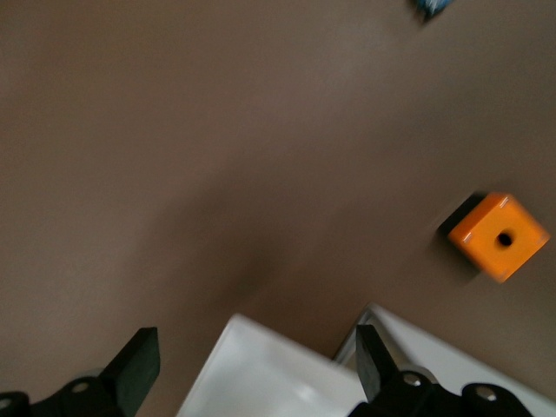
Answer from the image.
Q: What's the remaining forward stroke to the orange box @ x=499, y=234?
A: Roughly 0.239 m.
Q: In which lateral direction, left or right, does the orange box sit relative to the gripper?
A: Right.
